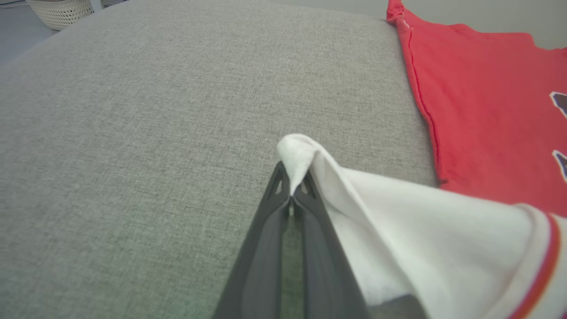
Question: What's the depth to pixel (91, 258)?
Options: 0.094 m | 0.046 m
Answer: 0.094 m

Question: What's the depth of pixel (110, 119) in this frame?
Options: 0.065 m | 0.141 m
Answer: 0.141 m

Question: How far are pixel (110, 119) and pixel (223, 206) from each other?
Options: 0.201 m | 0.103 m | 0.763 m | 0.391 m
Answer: 0.103 m

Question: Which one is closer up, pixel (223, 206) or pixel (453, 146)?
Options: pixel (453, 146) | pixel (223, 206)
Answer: pixel (223, 206)

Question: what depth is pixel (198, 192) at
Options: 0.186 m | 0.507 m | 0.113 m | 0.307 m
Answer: 0.113 m

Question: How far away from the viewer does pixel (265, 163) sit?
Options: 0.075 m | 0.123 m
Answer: 0.123 m

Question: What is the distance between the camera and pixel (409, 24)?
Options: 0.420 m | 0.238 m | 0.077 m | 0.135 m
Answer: 0.238 m

